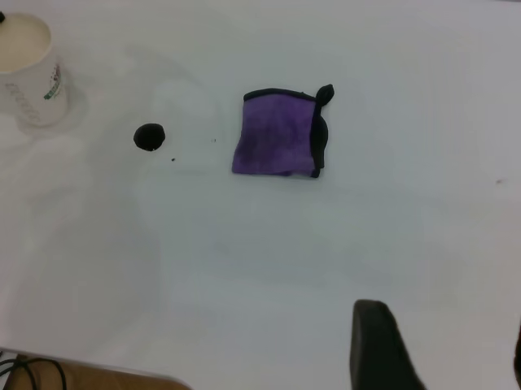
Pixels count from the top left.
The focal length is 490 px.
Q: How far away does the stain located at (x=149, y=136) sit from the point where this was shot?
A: 61.0 centimeters.
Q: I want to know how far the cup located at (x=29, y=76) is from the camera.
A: 53.6 centimeters.
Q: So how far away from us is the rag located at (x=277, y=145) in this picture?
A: 57.8 centimeters.
